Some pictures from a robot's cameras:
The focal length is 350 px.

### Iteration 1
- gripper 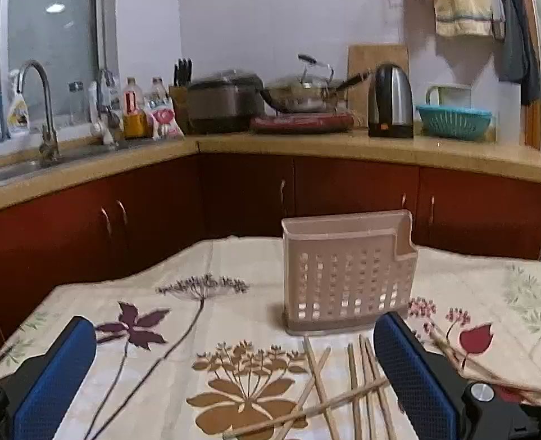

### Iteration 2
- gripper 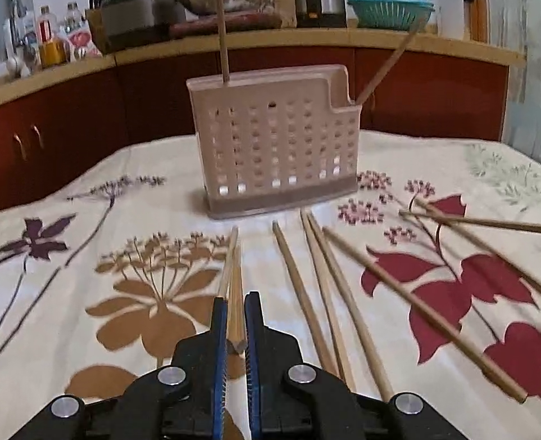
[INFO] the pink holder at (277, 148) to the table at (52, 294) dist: 27 centimetres
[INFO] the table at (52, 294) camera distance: 27 centimetres
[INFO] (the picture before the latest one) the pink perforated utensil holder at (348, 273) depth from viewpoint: 42 centimetres
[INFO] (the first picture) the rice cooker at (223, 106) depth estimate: 121 centimetres
